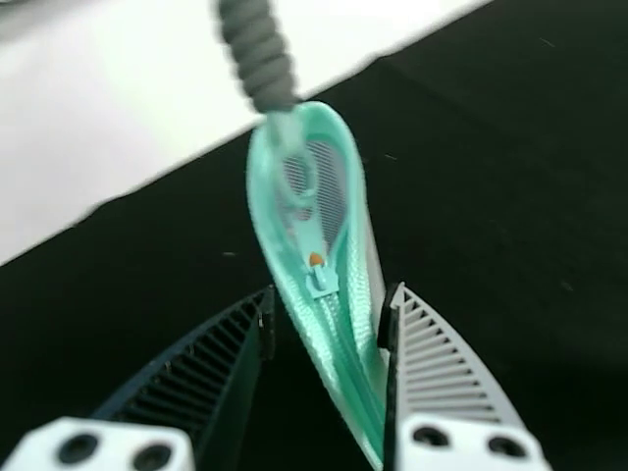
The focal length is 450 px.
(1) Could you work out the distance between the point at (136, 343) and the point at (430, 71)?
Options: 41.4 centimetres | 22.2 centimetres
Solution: 41.4 centimetres
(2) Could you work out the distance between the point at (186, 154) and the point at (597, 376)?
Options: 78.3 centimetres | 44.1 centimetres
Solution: 44.1 centimetres
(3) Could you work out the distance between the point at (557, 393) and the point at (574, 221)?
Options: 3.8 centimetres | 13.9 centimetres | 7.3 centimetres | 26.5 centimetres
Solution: 13.9 centimetres
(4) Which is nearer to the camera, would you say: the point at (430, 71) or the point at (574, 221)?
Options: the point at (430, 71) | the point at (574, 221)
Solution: the point at (574, 221)
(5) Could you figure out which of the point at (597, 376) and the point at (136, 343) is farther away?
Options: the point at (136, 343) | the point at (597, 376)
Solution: the point at (136, 343)
